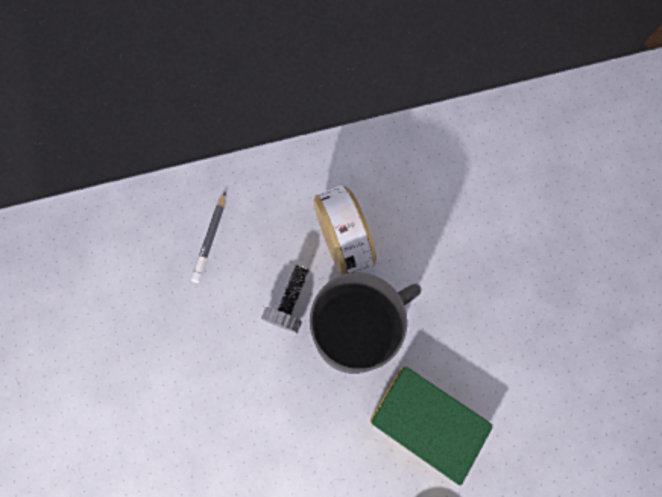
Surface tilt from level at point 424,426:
0 degrees
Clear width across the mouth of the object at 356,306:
7.6 centimetres
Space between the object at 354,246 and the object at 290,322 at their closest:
2.6 centimetres
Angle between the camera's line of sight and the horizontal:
77 degrees
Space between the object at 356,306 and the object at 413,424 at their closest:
1.7 centimetres
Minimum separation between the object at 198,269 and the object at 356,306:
12.3 centimetres
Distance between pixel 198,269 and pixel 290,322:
11.4 centimetres
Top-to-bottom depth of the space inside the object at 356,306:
9.5 centimetres
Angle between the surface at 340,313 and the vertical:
90 degrees
